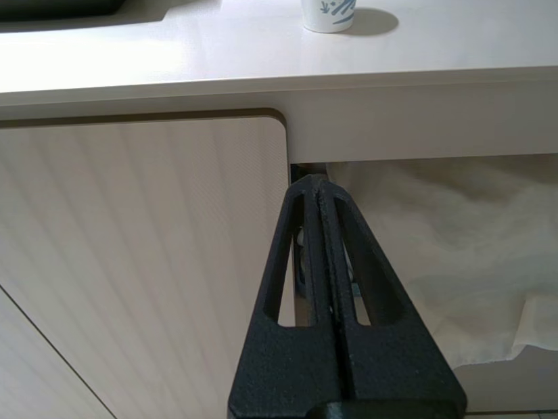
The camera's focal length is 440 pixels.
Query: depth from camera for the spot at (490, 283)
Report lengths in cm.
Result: about 74.0 cm
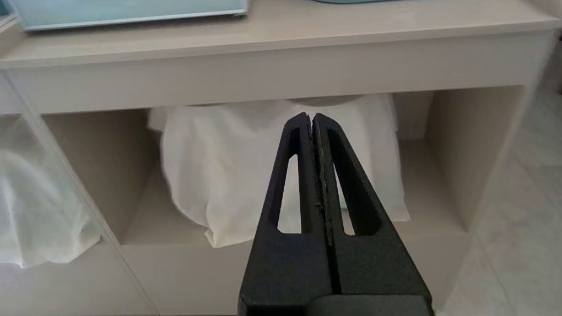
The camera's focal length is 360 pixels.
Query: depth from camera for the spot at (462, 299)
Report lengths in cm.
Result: about 111.2 cm
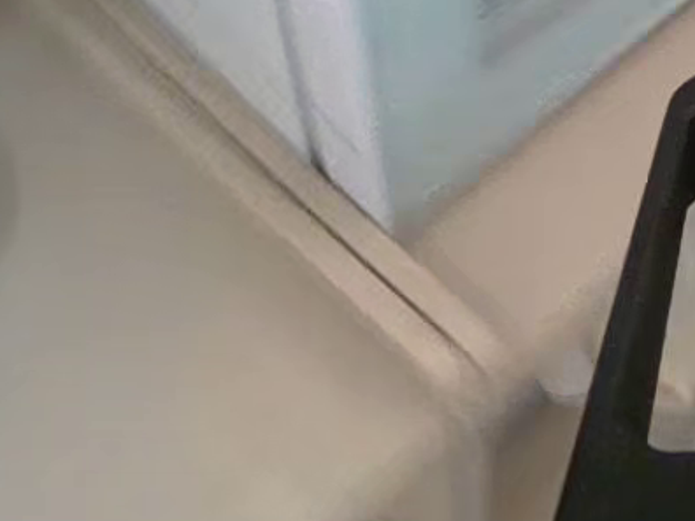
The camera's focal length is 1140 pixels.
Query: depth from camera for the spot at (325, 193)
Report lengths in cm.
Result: about 54.7 cm
